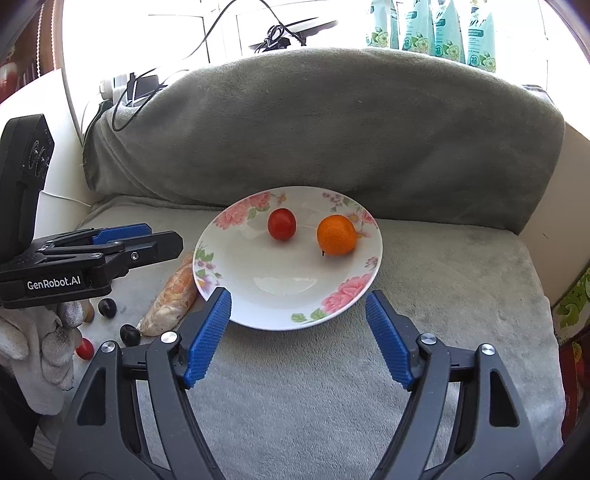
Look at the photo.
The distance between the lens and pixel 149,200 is 13.9 inches.
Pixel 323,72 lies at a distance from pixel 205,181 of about 8.0 inches.
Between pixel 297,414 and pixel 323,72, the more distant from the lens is pixel 323,72.
